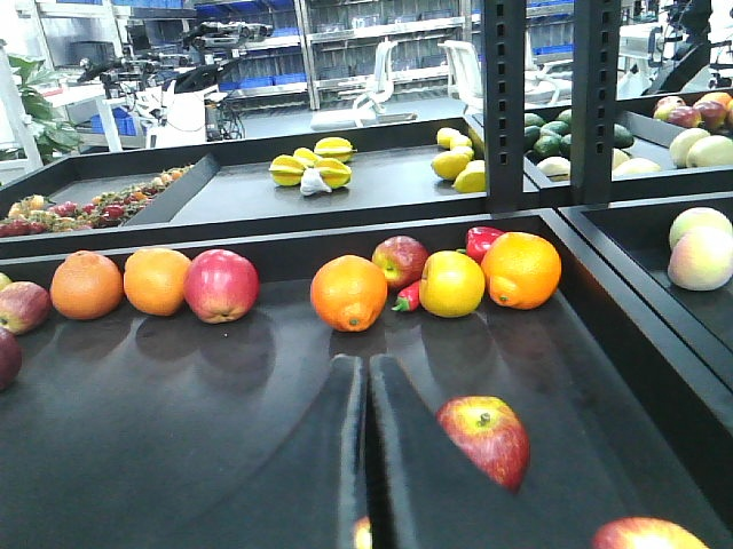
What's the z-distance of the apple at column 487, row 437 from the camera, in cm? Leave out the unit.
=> 40.8
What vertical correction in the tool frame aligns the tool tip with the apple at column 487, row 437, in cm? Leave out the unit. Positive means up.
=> -19.5
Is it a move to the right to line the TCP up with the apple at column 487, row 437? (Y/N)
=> Y
